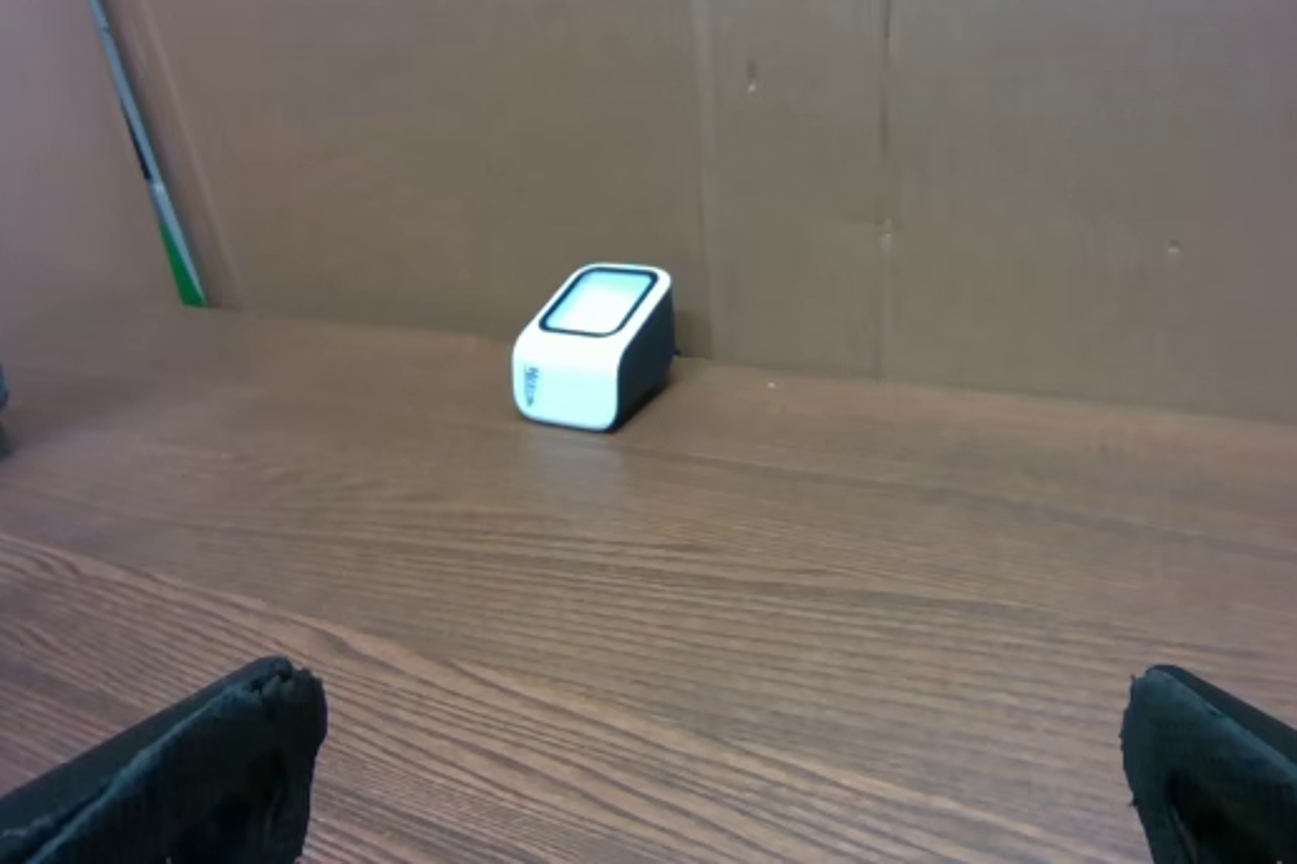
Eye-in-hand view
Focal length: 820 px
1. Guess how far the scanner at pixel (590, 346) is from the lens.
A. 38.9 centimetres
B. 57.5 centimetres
B
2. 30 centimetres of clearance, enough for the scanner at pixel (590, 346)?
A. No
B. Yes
B
